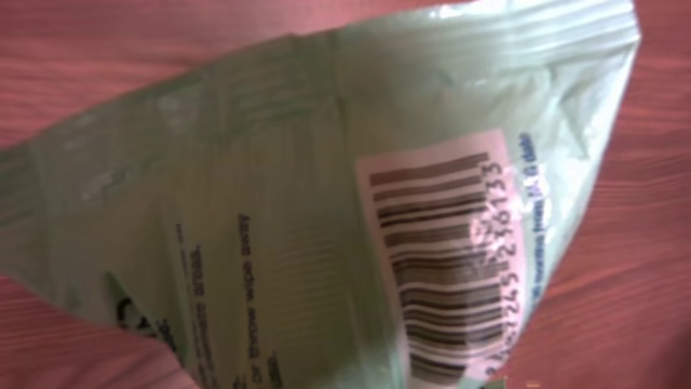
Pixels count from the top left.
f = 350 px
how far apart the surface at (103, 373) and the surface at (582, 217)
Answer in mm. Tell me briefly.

The Euclidean distance from the surface at (103, 373) to the surface at (582, 217) measures 335 millimetres.

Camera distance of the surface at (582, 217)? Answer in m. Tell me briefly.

The surface at (582, 217) sits 0.265 metres from the camera.

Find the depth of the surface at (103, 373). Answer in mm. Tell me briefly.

The depth of the surface at (103, 373) is 197 millimetres.

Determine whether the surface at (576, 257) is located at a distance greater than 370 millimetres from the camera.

no

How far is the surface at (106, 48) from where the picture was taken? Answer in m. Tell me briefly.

From the viewpoint of this photo, the surface at (106, 48) is 0.162 metres away.

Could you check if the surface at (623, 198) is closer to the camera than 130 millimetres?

no

